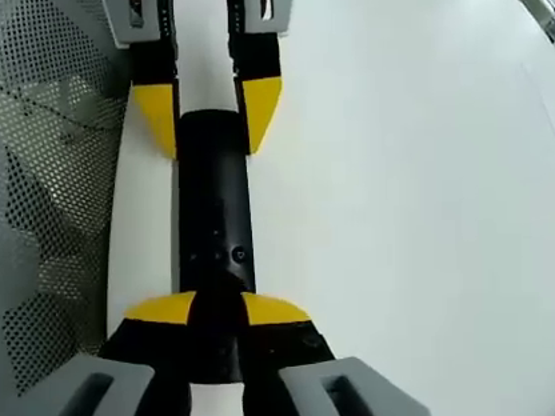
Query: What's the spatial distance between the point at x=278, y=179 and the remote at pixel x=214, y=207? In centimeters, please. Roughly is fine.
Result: 5 centimeters
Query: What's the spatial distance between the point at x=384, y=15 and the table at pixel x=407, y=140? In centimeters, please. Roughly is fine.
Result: 16 centimeters
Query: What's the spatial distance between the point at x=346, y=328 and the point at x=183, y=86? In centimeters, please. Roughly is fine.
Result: 19 centimeters
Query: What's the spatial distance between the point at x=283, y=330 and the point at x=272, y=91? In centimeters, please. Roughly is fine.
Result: 11 centimeters
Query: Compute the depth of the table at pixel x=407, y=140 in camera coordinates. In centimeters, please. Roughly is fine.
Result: 19 centimeters
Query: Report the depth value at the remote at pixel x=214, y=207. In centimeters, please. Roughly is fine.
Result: 14 centimeters
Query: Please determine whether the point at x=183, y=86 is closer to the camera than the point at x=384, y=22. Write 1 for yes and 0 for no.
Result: 1
